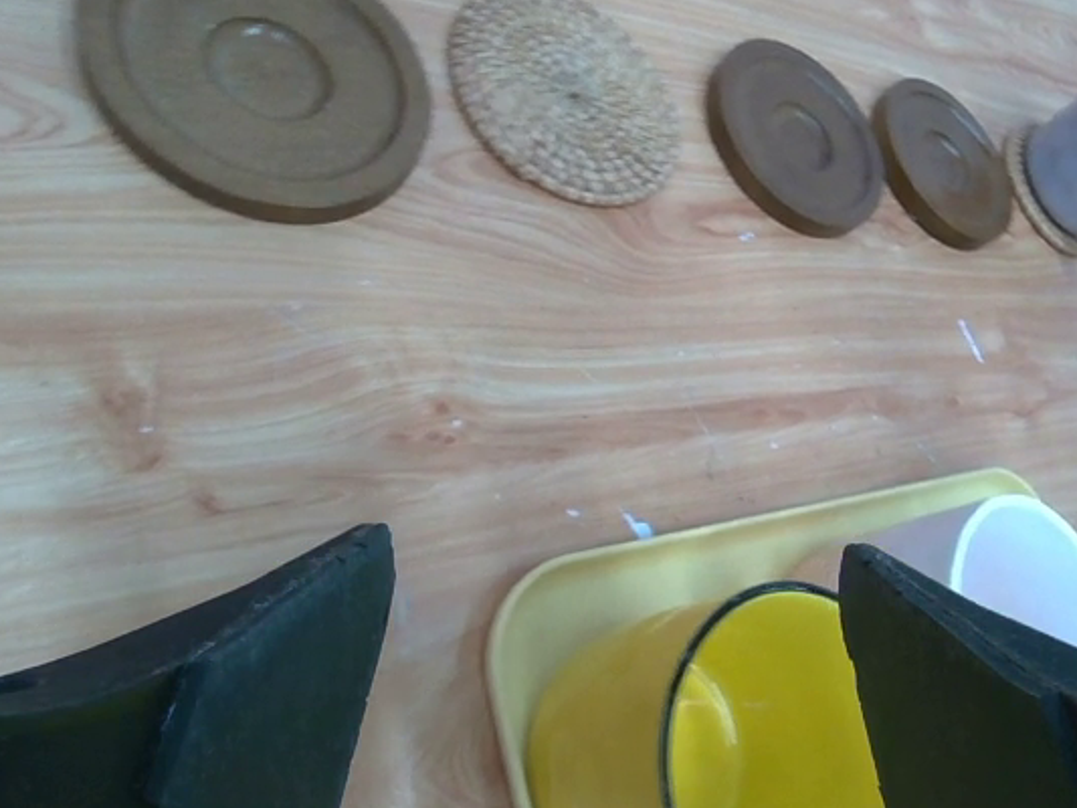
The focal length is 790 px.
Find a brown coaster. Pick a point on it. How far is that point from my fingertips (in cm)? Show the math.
Where the fingertips would meet: at (612, 554), depth ≈ 14.9 cm
Brown coaster: at (261, 83), depth ≈ 26.3 cm
Ahead = object depth - fingertip depth = 26.3 - 14.9 = 11.4 cm
Right of the fingertips ≈ -11.9 cm
Down from the fingertips ≈ -14.4 cm
Total distance = √(ahead² + right² + down²) = √(11.4² + (-11.9)² + (-14.4)²) = 21.9 cm
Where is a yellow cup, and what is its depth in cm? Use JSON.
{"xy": [700, 762], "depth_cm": 26.4}
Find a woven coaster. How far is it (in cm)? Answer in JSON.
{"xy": [1069, 245], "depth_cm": 51.6}
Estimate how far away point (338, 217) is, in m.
0.267
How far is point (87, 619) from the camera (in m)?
0.201
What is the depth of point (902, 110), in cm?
45.0
